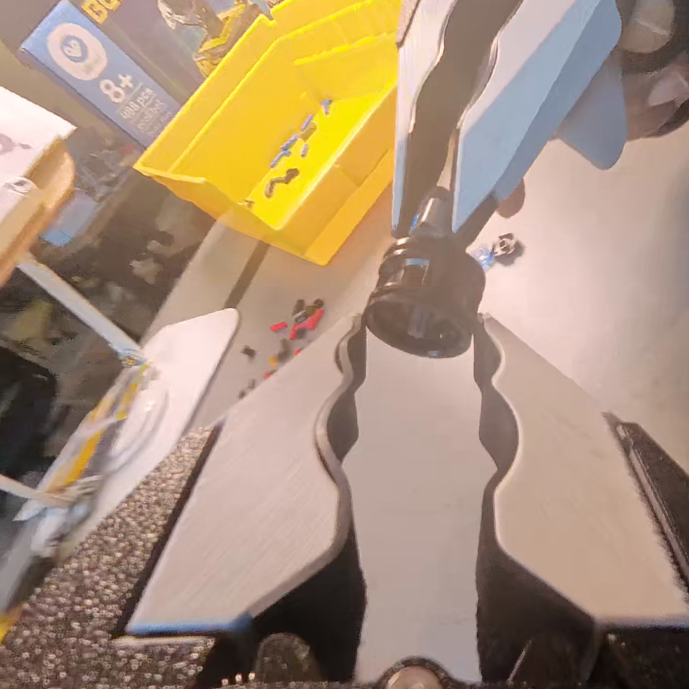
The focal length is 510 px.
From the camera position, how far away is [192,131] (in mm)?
593

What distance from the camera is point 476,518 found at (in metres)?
0.194

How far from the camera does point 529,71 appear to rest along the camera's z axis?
0.120 m

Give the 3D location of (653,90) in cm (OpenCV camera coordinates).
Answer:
(11.5, -9.2, 17.6)

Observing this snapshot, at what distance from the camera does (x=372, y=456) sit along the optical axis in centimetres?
25.6

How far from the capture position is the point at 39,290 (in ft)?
10.782

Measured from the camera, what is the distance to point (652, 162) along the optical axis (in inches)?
9.07

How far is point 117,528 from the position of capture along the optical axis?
0.080 metres

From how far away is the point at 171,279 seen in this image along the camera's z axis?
8.968ft

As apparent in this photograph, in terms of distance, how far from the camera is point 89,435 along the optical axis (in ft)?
1.727

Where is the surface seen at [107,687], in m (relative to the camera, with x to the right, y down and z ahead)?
(-0.025, 0.038, 0.059)

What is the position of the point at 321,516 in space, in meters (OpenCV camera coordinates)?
(-0.002, 0.026, 0.077)
